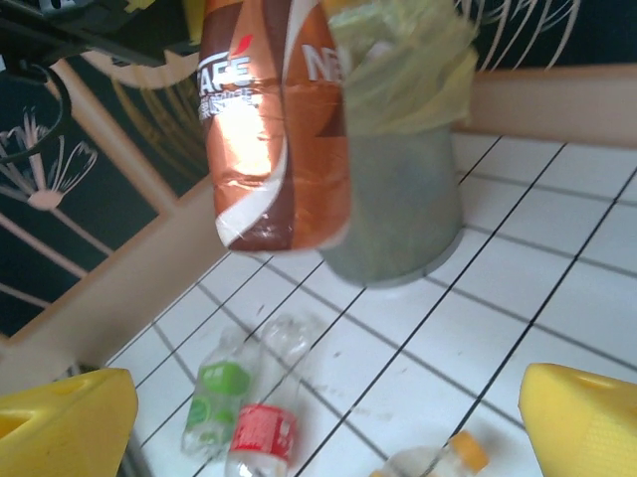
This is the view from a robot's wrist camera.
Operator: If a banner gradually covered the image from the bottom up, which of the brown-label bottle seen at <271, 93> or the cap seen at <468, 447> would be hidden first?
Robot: the cap
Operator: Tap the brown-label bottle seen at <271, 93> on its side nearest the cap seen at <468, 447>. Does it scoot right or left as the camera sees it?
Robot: left
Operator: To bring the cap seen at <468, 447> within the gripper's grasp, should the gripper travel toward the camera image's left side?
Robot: no
